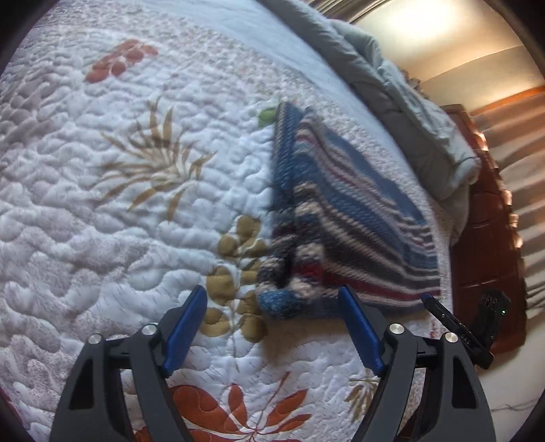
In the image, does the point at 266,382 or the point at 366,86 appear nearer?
the point at 266,382

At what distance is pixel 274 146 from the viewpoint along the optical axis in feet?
0.668

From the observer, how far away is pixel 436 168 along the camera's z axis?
645 mm

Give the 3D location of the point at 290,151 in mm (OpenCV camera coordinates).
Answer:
(17, -74, 183)

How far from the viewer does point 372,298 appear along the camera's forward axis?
20.6cm

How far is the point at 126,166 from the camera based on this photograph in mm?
108

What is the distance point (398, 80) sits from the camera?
1.947 ft

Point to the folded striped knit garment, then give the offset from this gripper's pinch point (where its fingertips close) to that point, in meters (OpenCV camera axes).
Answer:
[341, 221], offset (0.057, -0.043, 0.035)

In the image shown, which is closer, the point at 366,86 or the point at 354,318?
the point at 354,318

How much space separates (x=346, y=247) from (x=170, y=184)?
0.145 metres

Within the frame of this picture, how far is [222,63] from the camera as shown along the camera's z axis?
214 mm

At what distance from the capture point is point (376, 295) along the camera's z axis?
0.694 ft

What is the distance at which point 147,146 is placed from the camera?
12.1 cm

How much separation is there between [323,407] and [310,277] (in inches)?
5.94

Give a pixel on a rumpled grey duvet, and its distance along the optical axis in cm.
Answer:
(391, 102), 56.5 cm

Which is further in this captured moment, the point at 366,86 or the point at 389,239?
the point at 366,86

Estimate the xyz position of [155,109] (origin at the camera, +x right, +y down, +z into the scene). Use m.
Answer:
(-0.095, -0.101, 0.131)

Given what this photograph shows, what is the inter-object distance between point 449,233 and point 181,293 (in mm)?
1167

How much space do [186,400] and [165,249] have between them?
99mm
